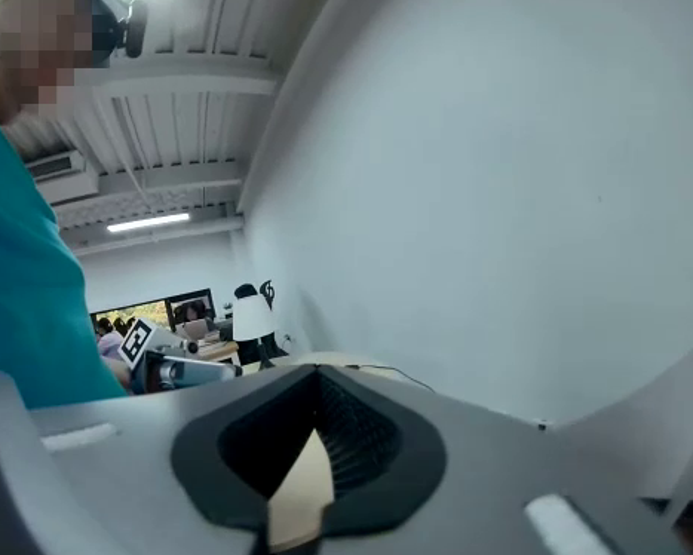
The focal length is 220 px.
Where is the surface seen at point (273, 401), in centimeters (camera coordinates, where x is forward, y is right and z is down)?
(8.2, -2.8, 5.0)

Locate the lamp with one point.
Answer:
[251,318]

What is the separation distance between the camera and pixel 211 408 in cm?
6.5

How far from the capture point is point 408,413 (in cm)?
7.6

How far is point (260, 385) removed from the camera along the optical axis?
0.300 feet

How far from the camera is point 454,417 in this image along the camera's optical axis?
71mm

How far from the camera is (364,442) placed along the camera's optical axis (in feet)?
0.269

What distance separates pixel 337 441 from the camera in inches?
3.87

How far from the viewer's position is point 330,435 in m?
0.104

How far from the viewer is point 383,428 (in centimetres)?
7.4

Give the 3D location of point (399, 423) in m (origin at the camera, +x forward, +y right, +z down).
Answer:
(0.069, 0.018, 0.048)
